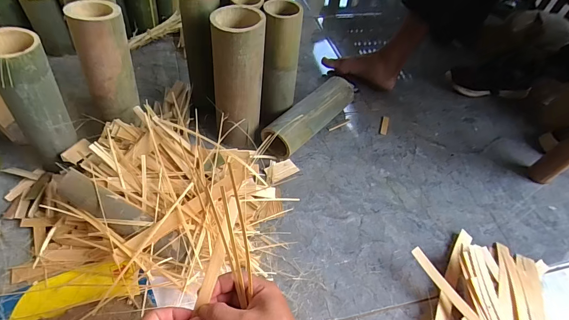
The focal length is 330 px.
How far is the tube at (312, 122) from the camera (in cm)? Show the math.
Endpoints: (266, 153), (349, 82)
Physical size ~ 26.5 cm
Size in the image = sqrt((349 - 266)**2 + (153 - 82)**2) = 109 px
Distance from the camera = focal length * physical size / size in the image = 330 * 26.5 / 109 = 80.2 cm
